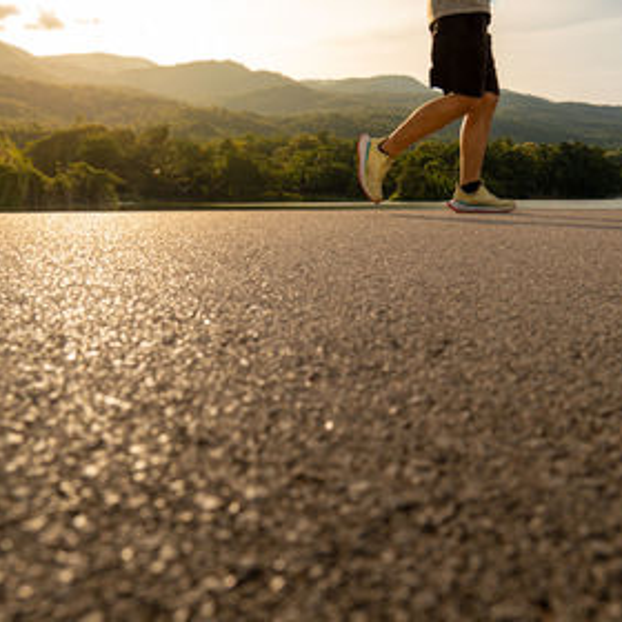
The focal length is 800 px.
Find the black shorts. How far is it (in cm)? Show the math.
Pixel: (463, 56)
Edges: (456, 16), (472, 96)
Apparent size = √((472 − 456)² + (96 − 16)²) = 82 px
Real size ≈ 31.0 cm
Distance = focal length × real size / apparent size = 800 × 31.0 / 82 = 302.4 cm
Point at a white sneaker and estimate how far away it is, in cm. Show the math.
Pixel: (372, 167)
Edges: (367, 134), (376, 201)
Apparent size = √((376 − 367)² + (201 − 134)²) = 68 px
Real size ≈ 29.8 cm
Distance = focal length × real size / apparent size = 800 × 29.8 / 68 = 350.6 cm
